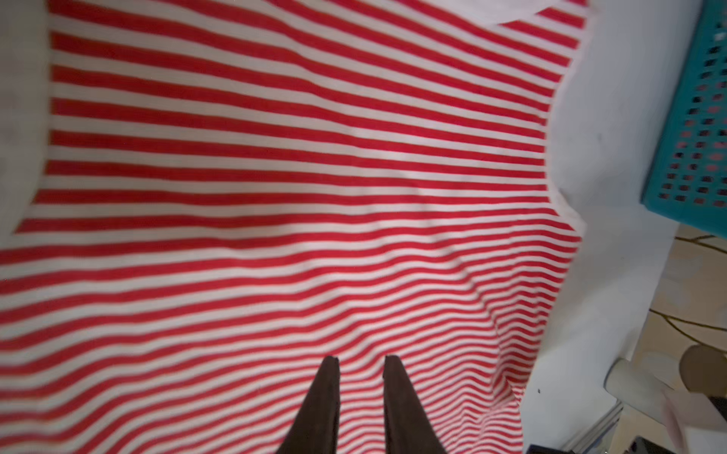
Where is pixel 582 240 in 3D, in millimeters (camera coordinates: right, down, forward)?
(236, 14, 271)

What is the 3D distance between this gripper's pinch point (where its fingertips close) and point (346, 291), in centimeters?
6.1

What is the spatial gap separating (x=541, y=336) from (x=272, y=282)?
297mm

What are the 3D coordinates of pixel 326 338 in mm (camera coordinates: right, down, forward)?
(-22, 65, 155)

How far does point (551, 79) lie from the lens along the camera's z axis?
0.187 m

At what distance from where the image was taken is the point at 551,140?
205mm

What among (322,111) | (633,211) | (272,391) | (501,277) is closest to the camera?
(322,111)

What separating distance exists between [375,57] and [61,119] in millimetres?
124

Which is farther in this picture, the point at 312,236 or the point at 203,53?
the point at 312,236

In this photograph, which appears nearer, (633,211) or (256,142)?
(256,142)

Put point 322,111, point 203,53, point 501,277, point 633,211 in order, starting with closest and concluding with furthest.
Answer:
point 203,53
point 322,111
point 501,277
point 633,211

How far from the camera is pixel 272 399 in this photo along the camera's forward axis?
150mm

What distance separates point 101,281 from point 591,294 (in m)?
0.455

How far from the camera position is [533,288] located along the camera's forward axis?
0.249 metres

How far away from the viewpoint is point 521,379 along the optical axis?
0.283m

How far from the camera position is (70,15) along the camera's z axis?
0.081m

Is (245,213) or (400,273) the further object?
(400,273)

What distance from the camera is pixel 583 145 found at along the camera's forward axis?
22.7cm

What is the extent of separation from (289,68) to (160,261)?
0.096 metres

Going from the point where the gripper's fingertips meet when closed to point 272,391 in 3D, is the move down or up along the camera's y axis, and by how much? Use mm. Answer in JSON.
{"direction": "down", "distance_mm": 40}

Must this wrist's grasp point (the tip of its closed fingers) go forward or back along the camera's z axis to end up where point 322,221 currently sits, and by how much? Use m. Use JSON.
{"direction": "forward", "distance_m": 0.041}

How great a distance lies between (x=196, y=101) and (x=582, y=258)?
371mm

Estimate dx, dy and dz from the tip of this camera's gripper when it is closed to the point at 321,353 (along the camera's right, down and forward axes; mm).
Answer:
(-25, 22, 62)

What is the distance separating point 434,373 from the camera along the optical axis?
21.3cm

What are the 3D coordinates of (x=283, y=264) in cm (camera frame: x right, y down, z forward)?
(-4.1, 1.9, 13.2)

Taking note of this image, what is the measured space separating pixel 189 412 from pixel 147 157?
0.390 feet

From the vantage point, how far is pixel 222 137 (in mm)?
107
